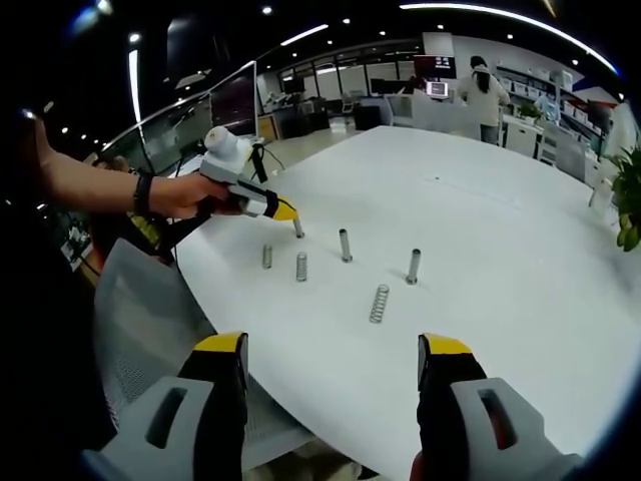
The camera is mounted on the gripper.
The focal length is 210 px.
the surface at (267, 133) distance from viewpoint: 4.50 metres
depth at the surface at (350, 305): 0.28 metres
d(the surface at (267, 133), the surface at (350, 305)): 5.26 metres
